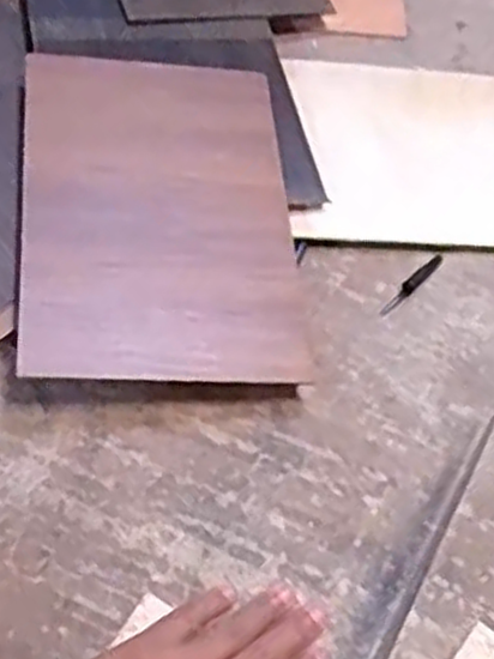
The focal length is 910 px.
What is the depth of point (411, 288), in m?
0.617
